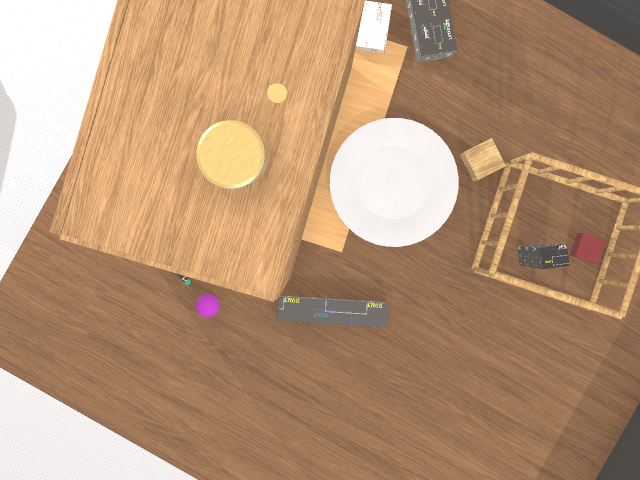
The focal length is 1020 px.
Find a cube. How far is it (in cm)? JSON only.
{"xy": [482, 160], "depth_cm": 180.4}
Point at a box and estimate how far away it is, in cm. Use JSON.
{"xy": [543, 255], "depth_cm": 166.5}
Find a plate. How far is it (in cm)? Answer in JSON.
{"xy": [394, 182], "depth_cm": 185.3}
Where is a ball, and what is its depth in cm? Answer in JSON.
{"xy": [207, 305], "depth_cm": 181.9}
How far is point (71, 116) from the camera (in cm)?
257.7
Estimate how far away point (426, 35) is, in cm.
178.2
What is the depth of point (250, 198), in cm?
129.9
